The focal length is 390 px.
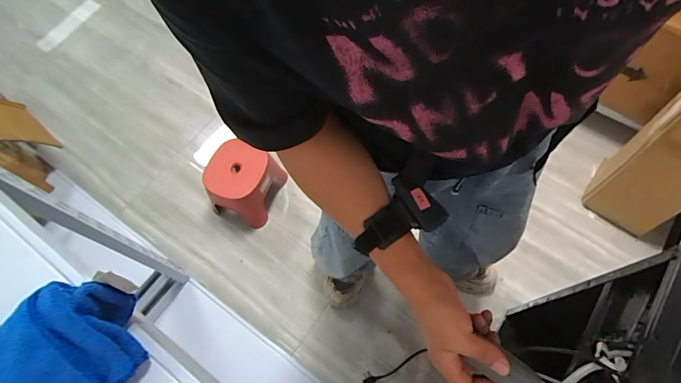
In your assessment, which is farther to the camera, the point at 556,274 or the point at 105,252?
the point at 556,274

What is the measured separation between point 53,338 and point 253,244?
1006 mm

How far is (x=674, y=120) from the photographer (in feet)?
3.06

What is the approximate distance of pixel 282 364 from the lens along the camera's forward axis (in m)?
1.15

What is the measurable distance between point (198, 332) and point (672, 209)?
1357 millimetres

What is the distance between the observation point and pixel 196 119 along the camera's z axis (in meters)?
1.50

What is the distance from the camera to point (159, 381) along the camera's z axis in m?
0.35

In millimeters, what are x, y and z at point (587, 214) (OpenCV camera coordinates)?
(826, 78, 1311)

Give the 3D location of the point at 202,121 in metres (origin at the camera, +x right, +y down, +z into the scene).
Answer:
(-0.526, -0.268, 1.499)

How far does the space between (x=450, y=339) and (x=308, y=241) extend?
2.992ft

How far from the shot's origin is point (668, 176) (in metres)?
1.02

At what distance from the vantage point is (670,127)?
946 mm

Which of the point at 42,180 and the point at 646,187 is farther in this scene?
the point at 42,180

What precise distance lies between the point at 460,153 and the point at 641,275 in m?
0.52

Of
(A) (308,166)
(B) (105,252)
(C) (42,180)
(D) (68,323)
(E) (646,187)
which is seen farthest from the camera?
(C) (42,180)

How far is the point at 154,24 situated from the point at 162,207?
36.69 inches

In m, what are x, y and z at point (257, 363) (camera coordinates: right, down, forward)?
(-0.240, 0.502, 1.140)

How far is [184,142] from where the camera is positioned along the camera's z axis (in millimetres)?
1414

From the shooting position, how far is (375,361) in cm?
121.1

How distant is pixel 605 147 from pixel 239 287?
1.33 m

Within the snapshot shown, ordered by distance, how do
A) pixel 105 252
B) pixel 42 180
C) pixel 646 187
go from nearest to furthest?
pixel 105 252
pixel 646 187
pixel 42 180

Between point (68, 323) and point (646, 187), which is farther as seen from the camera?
point (646, 187)

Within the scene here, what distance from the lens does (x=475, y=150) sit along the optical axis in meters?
0.35
